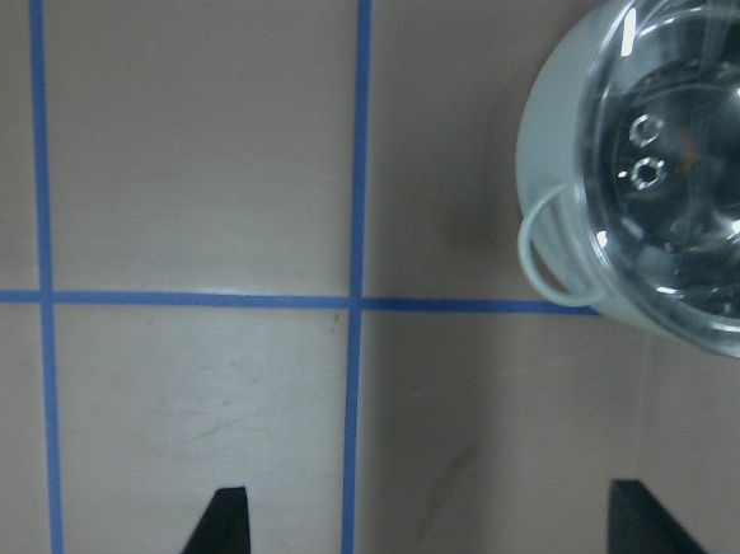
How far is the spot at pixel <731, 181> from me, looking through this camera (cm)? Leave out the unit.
40.8
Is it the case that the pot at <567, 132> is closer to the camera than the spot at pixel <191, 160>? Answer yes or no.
yes
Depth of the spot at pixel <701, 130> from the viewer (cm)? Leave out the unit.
40.5
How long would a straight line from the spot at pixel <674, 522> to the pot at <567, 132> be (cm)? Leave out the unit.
25.2
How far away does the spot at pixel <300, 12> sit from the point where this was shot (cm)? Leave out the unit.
43.3
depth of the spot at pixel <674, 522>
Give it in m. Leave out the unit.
0.121
